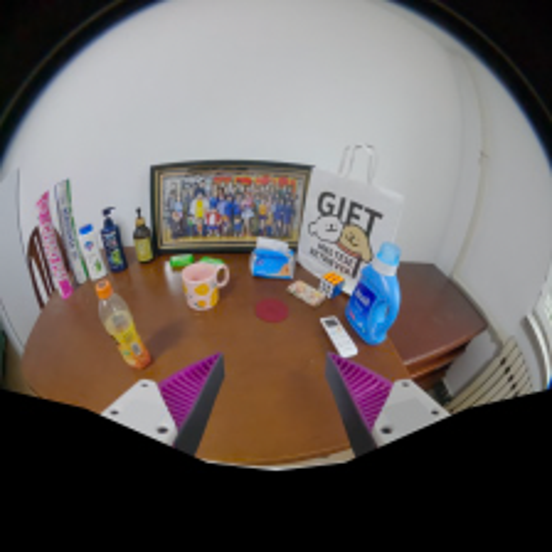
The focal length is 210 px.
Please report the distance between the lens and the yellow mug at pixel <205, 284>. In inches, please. The yellow mug at pixel <205, 284> sits about 20.3 inches away.
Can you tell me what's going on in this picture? A gripper with two purple-lined jaws reaches over a wooden table holding household items such as bottles, a mug, a remote and a bag, with a framed group photo standing near a plain wall.
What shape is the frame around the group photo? Rectangular
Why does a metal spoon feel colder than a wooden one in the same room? Metal conducts heat away from your hand faster than wood does.
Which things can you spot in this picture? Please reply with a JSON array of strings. ["framed group photo", "paper bag", "mug", "drink bottle", "blue jug-like bottle", "remote control", "tissue pack", "pump bottles", "round mat", "wooden table", "chair", "gripper jaws"]
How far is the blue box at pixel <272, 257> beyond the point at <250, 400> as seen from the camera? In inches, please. That's about 13.2 inches.
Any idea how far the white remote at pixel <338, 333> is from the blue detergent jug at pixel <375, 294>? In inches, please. Around 5.3 inches, point to point.
